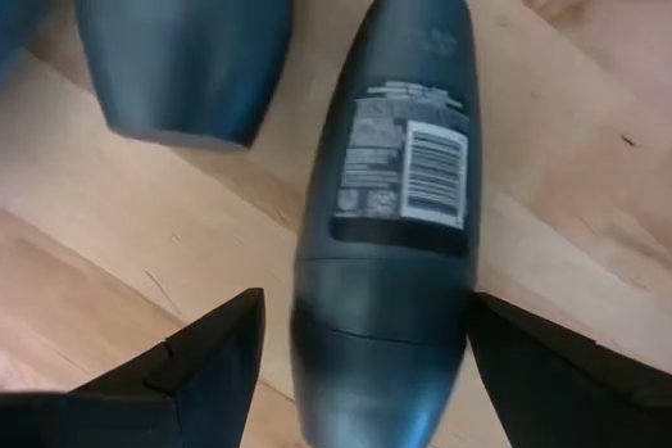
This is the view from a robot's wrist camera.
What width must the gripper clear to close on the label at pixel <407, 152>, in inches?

1.1 inches

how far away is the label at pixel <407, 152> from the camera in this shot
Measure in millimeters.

92 millimeters

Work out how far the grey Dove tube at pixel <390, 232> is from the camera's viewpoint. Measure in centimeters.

8.9 centimeters

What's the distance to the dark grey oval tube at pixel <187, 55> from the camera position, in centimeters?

7.8 centimeters

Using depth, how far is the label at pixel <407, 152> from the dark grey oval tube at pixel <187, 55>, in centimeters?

4.9 centimeters

